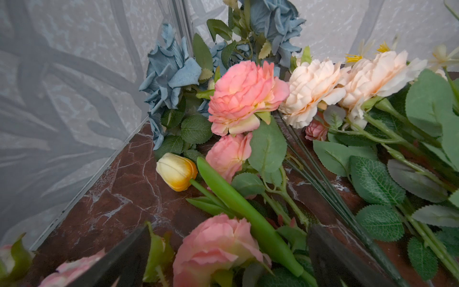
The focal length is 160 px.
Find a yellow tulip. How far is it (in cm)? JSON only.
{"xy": [176, 168], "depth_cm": 16.1}
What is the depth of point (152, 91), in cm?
18.3
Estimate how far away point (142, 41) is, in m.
0.318
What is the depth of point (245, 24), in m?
0.179
